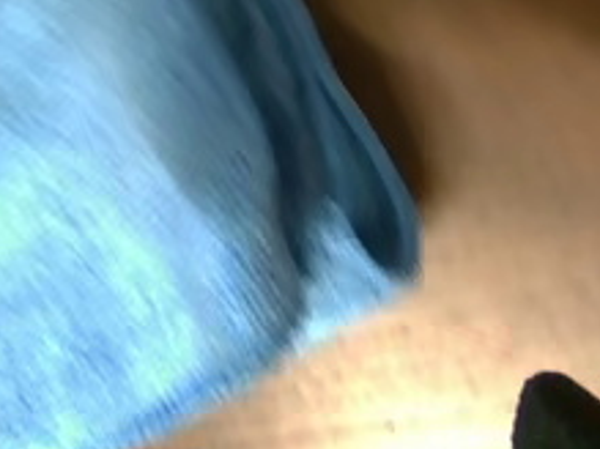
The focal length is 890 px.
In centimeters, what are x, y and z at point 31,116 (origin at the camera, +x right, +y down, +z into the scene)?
(-4.8, -1.9, 15.4)

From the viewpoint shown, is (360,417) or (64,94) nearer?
(64,94)

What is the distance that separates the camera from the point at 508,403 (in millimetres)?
162

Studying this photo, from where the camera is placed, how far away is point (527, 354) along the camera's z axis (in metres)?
0.16

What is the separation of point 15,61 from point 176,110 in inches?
1.27

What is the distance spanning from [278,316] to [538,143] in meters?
0.05

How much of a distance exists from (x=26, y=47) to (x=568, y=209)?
0.316 ft

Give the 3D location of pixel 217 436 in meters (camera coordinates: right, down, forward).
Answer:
(-0.017, 0.042, 0.185)

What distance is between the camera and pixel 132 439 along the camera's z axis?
17.1 cm

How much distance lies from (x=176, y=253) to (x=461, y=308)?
0.166 feet

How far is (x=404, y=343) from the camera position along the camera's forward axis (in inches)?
6.54

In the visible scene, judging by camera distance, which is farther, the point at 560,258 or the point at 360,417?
the point at 360,417

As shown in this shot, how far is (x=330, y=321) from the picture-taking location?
0.532 feet

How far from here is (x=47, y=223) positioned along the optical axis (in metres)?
0.16

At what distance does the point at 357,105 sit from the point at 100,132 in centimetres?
4.5

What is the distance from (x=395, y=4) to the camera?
0.491 ft

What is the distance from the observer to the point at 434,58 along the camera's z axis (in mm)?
150

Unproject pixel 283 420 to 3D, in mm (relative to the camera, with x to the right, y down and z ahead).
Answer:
(-4, 38, 179)

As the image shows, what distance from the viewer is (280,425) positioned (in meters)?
0.18
